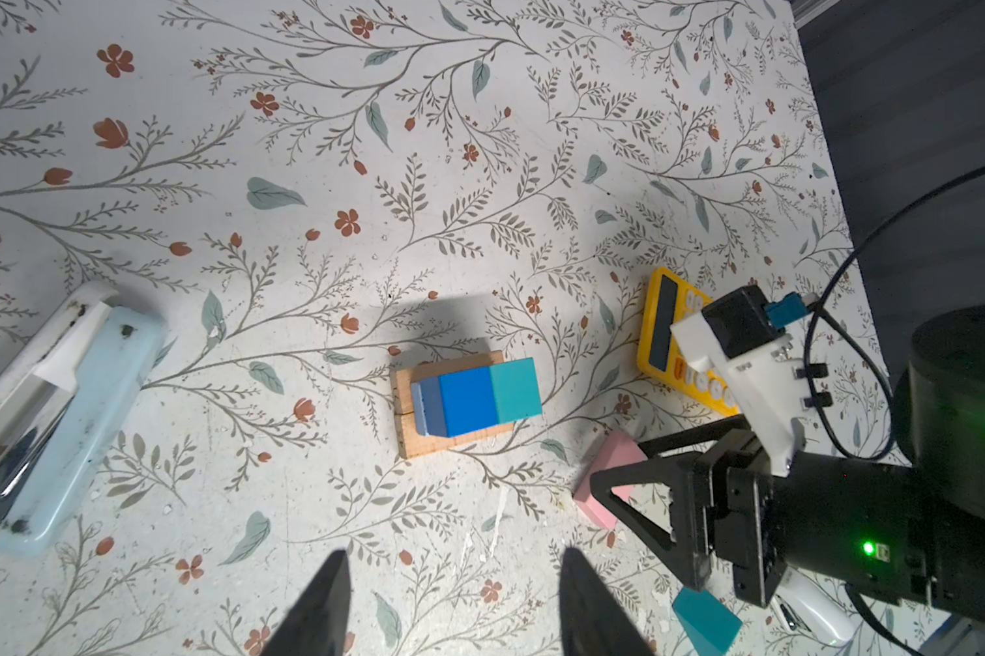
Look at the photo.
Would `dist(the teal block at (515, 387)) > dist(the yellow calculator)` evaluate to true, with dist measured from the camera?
no
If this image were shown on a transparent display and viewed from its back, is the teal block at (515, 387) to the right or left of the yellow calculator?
right
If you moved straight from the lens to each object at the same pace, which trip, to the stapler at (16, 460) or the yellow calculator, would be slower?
the yellow calculator
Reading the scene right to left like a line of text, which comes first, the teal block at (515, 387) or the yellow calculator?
the yellow calculator
